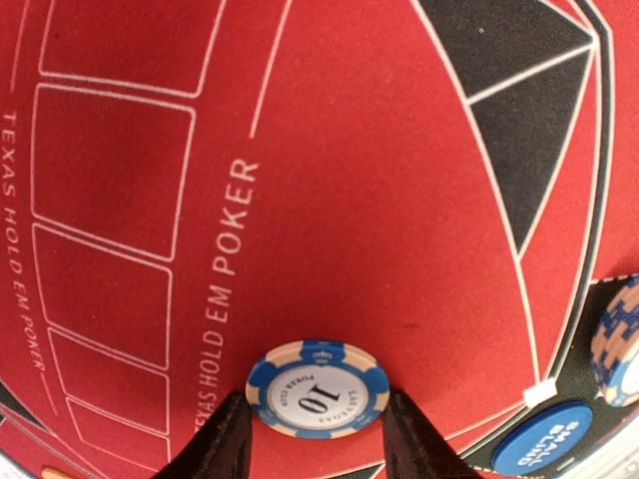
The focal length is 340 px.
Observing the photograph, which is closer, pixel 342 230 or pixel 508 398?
pixel 342 230

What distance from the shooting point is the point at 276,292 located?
7.7 cm

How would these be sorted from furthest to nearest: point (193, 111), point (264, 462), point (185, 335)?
point (264, 462) → point (185, 335) → point (193, 111)

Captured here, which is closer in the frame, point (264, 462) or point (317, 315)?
point (317, 315)

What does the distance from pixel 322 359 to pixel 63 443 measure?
0.492ft

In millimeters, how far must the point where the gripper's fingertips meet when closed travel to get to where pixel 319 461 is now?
32

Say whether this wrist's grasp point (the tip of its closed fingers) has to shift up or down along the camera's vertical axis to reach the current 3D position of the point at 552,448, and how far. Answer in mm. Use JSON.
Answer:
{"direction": "down", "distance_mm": 41}

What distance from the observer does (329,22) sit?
0.055 metres

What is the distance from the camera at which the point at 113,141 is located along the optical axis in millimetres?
63

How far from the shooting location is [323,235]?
0.234 feet

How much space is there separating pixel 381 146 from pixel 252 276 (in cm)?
4.0

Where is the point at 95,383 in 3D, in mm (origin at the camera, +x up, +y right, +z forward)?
(-51, -76, 93)

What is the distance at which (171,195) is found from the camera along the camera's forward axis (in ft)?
0.224

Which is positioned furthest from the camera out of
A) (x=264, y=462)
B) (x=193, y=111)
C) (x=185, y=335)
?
(x=264, y=462)

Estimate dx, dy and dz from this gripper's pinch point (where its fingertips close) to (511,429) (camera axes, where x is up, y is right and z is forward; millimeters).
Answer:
(-22, 74, 7)

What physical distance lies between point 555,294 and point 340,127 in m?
0.073

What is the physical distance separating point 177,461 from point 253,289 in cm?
4.3

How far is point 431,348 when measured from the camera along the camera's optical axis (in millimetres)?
83

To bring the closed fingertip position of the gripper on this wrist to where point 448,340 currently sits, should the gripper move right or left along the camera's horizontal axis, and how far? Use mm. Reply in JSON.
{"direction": "right", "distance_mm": 34}

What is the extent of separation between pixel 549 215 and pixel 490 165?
0.072ft

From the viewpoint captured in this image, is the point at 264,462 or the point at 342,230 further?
the point at 264,462

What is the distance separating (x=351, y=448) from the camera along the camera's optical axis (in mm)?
101

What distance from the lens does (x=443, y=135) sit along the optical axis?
63mm

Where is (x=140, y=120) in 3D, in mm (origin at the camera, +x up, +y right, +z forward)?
(24, -37, 62)

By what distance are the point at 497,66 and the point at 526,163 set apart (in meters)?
0.022

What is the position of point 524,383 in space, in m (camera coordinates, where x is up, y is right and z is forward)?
(-0.049, 0.068, 0.090)

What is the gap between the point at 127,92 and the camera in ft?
0.196
